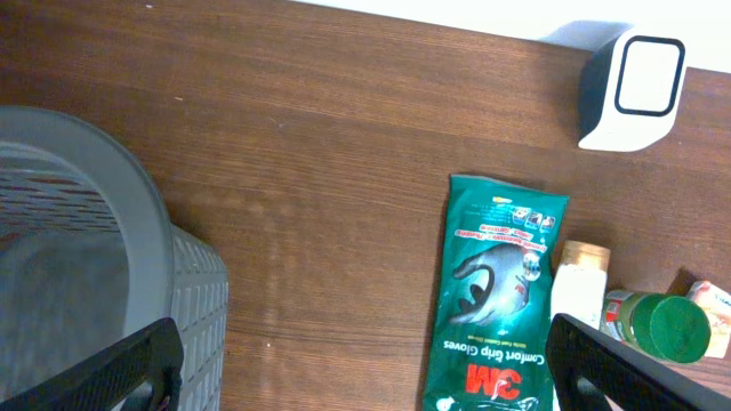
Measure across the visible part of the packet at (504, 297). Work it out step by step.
Real span ≈ 12.5 cm
Endpoints: (440, 292), (549, 302)
Span in the image = √((549 − 440)² + (302 − 292)²) = 109 px
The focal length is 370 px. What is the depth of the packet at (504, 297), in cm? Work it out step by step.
Depth = focal length × real span ÷ span in the image = 370 × 12.5 ÷ 109 = 42.4 cm
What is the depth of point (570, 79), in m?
0.50
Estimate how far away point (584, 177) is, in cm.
47.6
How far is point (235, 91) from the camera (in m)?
0.46
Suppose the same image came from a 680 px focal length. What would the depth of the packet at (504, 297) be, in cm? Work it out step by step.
Depth = focal length × real span ÷ span in the image = 680 × 12.5 ÷ 109 = 78.0 cm
